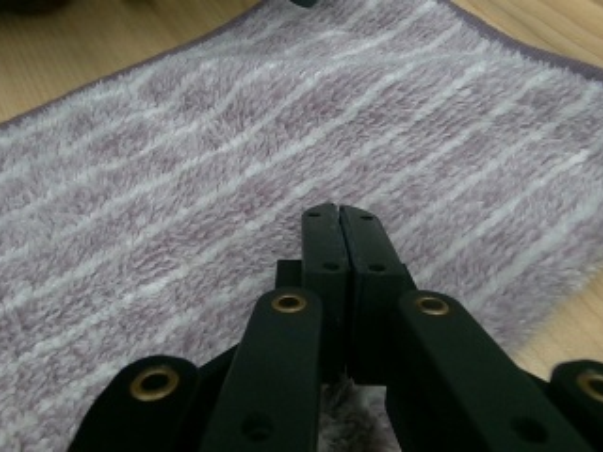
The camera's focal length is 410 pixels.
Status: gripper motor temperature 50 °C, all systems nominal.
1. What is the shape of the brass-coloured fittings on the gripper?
Round, ring-like
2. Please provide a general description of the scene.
A fluffy, greyish-purple towel with pale stripes is spread across a light wooden surface. The black fingers of a gripper extend into view from the bottom of the image, with their tips close together. Small parts of dark objects are visible at the top edge.
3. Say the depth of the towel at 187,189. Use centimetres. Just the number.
13.0
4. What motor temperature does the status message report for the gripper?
50 °C
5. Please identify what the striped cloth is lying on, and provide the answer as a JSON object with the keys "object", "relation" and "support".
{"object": "striped cloth", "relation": "on", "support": "wooden surface"}
